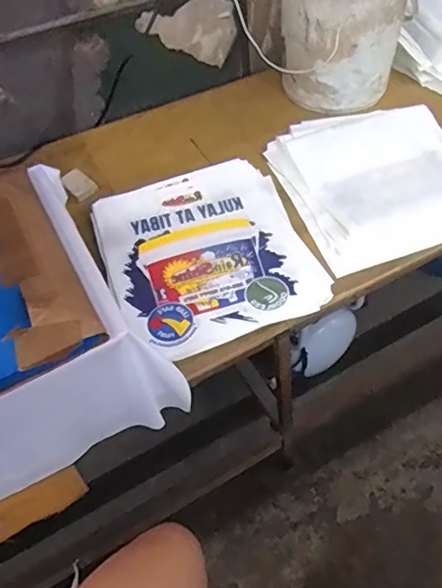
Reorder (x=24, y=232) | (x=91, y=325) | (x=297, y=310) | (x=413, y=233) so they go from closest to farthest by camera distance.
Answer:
(x=91, y=325) < (x=24, y=232) < (x=297, y=310) < (x=413, y=233)

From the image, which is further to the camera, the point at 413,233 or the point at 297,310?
the point at 413,233

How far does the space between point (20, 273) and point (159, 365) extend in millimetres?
227

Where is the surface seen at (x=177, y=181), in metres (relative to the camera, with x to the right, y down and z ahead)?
(-0.088, -0.230, 1.047)

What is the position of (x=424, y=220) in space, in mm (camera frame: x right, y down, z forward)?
(388, -140, 960)

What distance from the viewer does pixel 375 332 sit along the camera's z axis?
178.4 centimetres

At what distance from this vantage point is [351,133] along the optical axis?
113.1cm

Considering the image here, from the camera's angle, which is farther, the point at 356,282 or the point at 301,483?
the point at 301,483

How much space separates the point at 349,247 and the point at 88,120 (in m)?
0.745

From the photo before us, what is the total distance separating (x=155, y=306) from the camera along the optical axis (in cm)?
88.4

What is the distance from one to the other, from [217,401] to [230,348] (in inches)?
34.84

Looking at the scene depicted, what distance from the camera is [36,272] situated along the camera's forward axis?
2.288 ft

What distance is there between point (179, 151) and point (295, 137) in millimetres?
280

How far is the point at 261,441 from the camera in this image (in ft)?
3.981

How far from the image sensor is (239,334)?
2.758 ft

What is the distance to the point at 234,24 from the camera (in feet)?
4.256

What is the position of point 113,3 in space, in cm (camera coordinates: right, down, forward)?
(-24.1, -65.1, 113.9)

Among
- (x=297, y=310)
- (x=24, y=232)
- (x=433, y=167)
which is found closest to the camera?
(x=24, y=232)

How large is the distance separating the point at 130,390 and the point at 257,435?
0.552 m

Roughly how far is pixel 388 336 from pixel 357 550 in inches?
28.61

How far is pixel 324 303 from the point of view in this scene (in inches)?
33.79

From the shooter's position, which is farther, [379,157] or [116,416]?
[379,157]

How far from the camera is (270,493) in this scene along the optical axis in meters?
1.437
